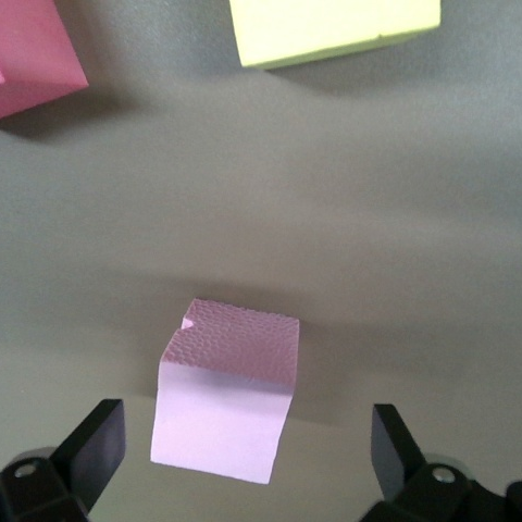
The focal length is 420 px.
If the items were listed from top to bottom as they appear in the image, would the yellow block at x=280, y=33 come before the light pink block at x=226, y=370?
yes
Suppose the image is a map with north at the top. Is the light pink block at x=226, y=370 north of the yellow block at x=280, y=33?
no
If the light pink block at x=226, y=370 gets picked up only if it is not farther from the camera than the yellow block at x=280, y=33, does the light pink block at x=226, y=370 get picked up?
no
